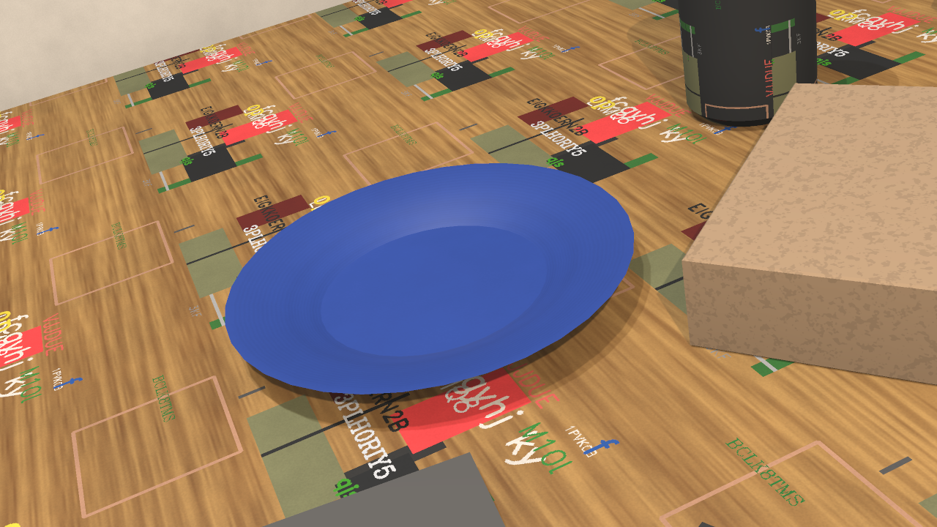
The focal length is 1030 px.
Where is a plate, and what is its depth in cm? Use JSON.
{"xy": [429, 278], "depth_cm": 44.4}
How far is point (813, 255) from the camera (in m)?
0.343
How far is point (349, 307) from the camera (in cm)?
43.7
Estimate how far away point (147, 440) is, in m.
0.392
